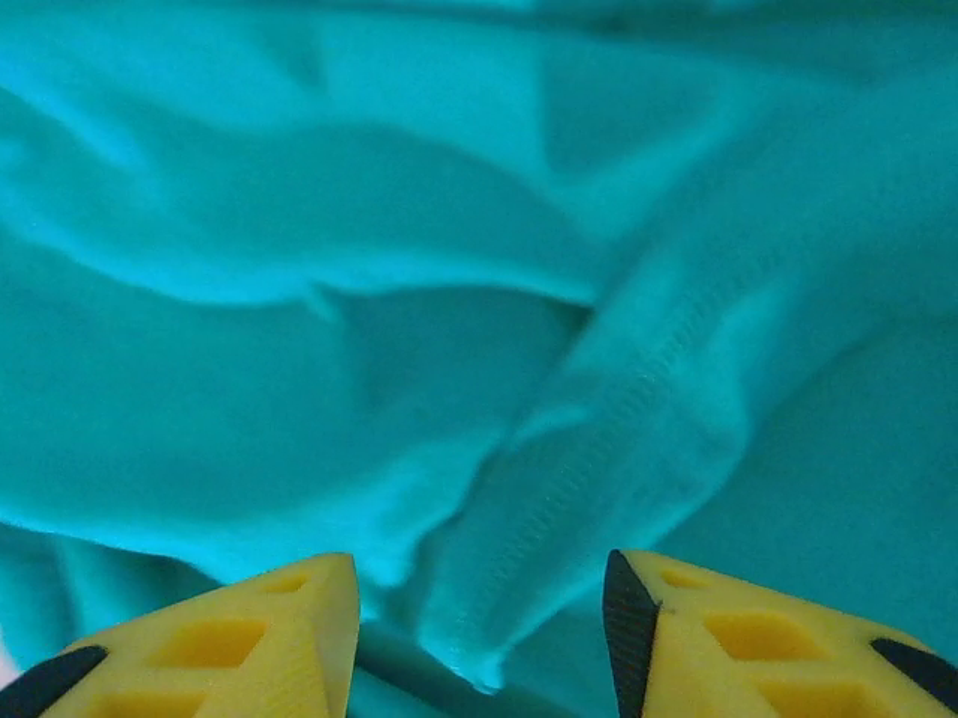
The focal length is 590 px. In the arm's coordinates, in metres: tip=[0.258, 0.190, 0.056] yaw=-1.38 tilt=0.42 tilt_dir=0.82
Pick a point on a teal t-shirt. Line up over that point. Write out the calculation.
Teal t-shirt: at (476, 298)
Going straight down, the gripper lands at: (517, 513)
Gap right in the image: about -0.011 m
Gap up in the image: about 0.045 m
Image right, in the arm's axes = (cos(yaw), sin(yaw)) = (cos(-1.38), sin(-1.38)) = (0.190, -0.982)
Image up, in the arm's axes = (-sin(yaw), cos(yaw)) = (0.982, 0.190)
Move = gap right * image right + gap up * image up = -0.011 * (0.190, -0.982) + 0.045 * (0.982, 0.190) = (0.042, 0.019) m
Target = tip + move = (0.258, 0.190) + (0.042, 0.019) = (0.300, 0.209) m
Distance to move = sqrt(0.042^2 + 0.019^2) = 0.046 m
Lined up before moving (within 0.02 m)? 0.046 >= 0.02, so no
